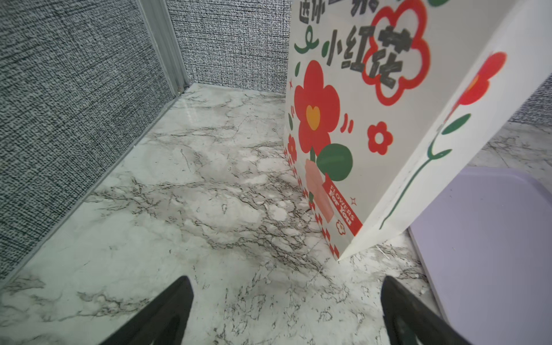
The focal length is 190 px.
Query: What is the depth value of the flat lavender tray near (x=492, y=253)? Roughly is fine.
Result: 262 mm, roughly.
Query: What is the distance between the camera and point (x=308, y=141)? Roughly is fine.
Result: 251 mm, roughly.
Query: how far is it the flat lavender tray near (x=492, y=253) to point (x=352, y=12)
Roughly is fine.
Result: The distance is about 337 mm.
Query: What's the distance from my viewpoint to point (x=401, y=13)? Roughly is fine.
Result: I'd say 109 mm.
